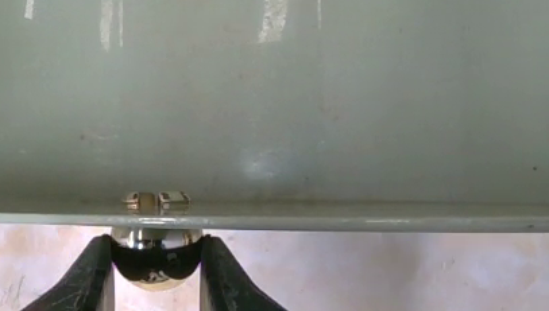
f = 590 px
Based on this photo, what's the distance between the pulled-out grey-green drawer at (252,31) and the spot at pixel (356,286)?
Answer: roughly 3.3 in
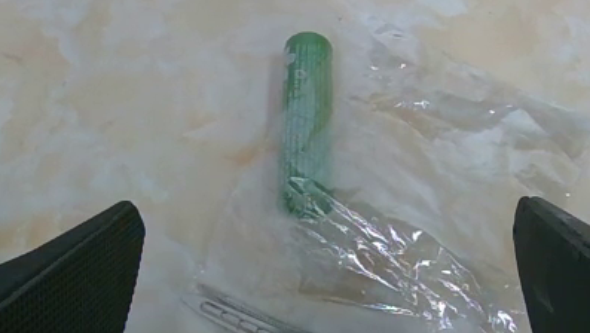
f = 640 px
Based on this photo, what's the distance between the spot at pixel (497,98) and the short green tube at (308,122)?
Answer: roughly 2.8 in
